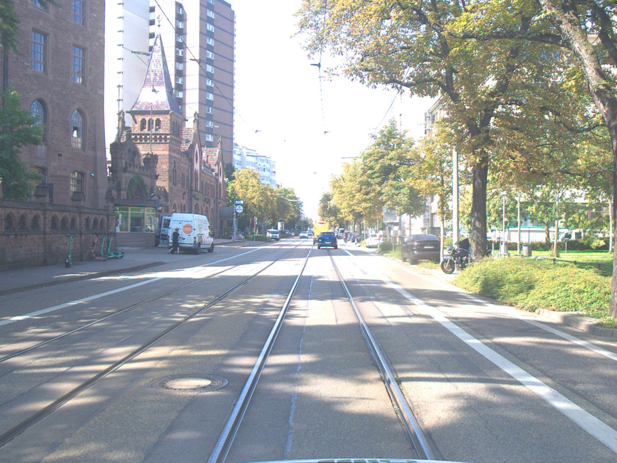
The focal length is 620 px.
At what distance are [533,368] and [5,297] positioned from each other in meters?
12.2

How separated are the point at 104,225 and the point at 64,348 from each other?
934 inches

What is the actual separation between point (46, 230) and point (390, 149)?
34928mm

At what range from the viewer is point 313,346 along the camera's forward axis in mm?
8185

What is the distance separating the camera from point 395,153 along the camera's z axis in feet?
162

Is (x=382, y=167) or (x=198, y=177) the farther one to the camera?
(x=198, y=177)

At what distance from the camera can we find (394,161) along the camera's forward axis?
4888 centimetres

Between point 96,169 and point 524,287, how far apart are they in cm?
3277

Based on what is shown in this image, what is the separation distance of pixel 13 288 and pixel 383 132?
37.9 meters

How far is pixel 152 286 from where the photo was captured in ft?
56.1

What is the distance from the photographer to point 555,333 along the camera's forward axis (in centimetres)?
958

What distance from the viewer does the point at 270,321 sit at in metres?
10.5

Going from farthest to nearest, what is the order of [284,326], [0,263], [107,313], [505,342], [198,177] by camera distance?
[198,177] → [0,263] → [107,313] → [284,326] → [505,342]

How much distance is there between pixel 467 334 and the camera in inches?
367

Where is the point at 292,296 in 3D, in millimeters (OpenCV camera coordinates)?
(-387, 1463, 14793)

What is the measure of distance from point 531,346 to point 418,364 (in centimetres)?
228

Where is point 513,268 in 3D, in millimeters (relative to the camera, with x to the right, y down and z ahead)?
(5571, 957, 16751)

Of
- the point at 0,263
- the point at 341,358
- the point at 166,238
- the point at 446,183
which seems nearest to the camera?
the point at 341,358

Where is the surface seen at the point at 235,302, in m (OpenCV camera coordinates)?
(-1.54, 1.41, 13.15)

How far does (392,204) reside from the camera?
1825 inches

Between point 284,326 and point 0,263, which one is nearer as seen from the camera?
point 284,326

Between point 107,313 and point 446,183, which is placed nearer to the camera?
point 107,313

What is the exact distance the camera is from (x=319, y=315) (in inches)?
445
